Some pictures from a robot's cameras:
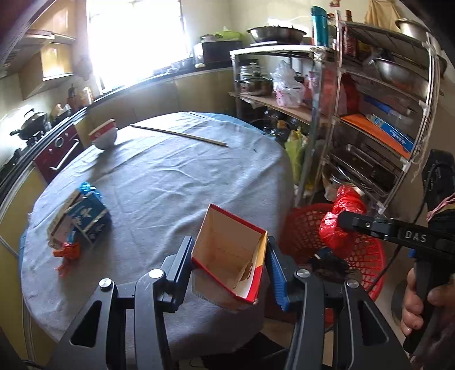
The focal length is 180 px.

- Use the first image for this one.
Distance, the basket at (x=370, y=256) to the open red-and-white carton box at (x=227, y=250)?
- 0.330 meters
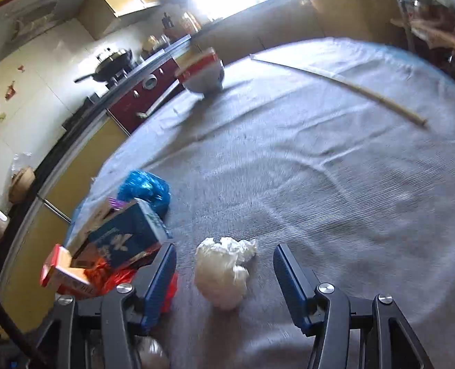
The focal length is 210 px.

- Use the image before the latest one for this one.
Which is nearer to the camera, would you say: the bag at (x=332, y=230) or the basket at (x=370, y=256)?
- The bag
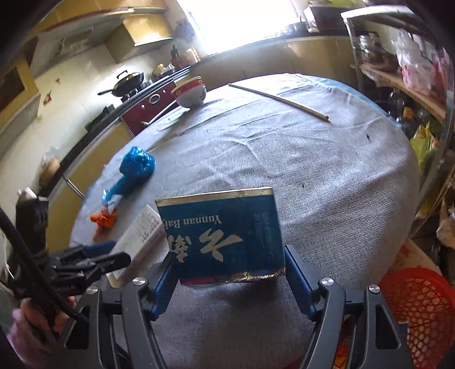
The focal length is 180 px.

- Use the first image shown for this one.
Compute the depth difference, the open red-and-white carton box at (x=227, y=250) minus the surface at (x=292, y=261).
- 0.038 meters
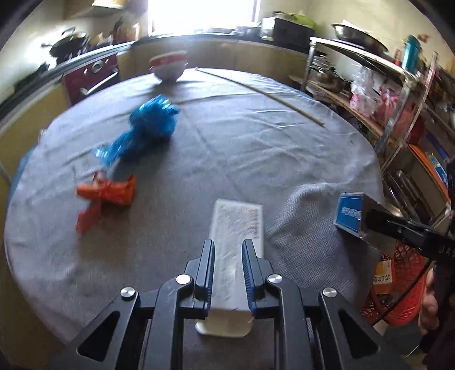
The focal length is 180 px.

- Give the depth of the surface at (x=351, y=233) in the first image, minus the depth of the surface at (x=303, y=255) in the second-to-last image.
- 0.023 meters
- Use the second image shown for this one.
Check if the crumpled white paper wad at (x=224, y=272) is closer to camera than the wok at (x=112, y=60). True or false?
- True
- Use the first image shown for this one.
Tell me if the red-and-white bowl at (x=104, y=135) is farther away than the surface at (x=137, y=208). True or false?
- True
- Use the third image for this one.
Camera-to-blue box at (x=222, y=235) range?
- 0.094 meters
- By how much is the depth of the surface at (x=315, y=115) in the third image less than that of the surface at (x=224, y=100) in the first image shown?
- 1.277 meters
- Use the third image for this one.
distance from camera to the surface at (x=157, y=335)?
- 0.118 meters
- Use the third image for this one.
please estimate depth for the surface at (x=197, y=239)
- 0.094 meters
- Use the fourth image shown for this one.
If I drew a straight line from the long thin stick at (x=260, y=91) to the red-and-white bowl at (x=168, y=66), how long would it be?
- 0.276 meters
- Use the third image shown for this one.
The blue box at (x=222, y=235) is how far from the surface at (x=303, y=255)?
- 0.071 meters
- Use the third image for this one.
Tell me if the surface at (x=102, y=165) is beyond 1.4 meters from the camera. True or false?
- False
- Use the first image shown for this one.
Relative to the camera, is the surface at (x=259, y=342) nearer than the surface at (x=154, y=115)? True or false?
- True
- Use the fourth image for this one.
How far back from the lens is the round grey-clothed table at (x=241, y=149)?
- 0.261 meters
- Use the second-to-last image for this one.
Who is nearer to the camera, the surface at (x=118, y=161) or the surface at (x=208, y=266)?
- The surface at (x=208, y=266)
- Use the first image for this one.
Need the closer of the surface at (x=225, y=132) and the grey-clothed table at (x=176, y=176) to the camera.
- The grey-clothed table at (x=176, y=176)
